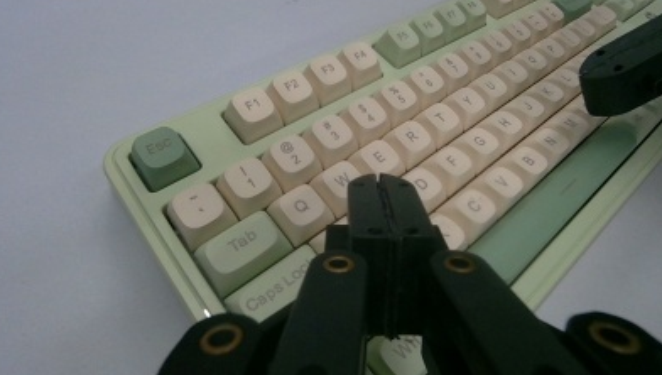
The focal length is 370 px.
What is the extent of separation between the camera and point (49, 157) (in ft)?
0.553

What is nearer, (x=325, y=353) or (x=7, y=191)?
(x=325, y=353)

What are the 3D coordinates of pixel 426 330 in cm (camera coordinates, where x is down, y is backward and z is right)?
(2.9, -7.5, 2.0)

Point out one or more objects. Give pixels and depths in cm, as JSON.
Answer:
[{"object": "keyboard", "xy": [455, 66], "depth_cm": 17.6}]

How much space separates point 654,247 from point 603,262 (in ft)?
0.100

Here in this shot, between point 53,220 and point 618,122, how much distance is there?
0.258m

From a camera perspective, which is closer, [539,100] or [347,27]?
[539,100]

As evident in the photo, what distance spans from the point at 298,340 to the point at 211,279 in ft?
0.230

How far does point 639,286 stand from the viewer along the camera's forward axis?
15.6cm

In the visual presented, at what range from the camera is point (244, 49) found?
0.223 metres

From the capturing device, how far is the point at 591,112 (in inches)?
5.79

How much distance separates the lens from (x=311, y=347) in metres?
0.053

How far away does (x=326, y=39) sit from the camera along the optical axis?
0.235 metres

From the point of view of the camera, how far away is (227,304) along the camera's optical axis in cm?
11.4

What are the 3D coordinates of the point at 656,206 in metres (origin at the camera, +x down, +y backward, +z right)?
(0.010, -0.181, 0.165)

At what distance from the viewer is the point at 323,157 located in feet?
0.467

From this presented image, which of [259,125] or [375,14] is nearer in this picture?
[259,125]

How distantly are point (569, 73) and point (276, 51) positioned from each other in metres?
0.165
